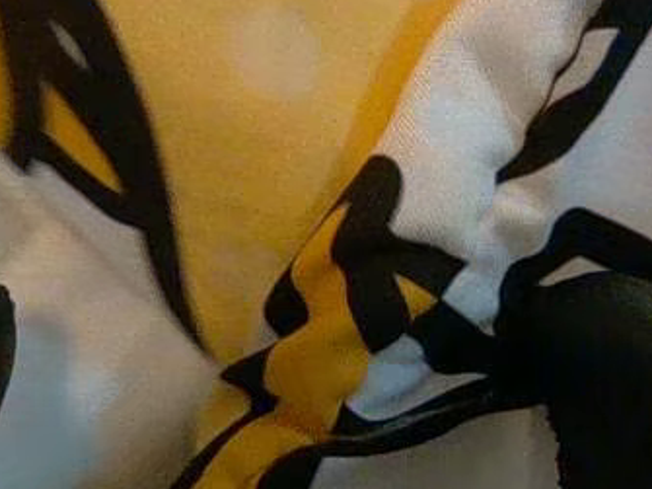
Q: Please report the distance between the lens and pixel (376, 468).
A: About 10.1 cm.
Q: Give the depth of pixel (144, 228) relative to the camera.
A: About 10.9 cm from the camera.
Q: how far away is pixel (127, 57) from the camera in this shot
A: Roughly 10.0 cm.
Q: Compare the depth of pixel (643, 316) and pixel (242, 392). Which is farther?
A: The farther one is pixel (242, 392).
Q: How far does pixel (413, 390) lie from the point of view of this shot?
A: It's about 10.0 cm away.
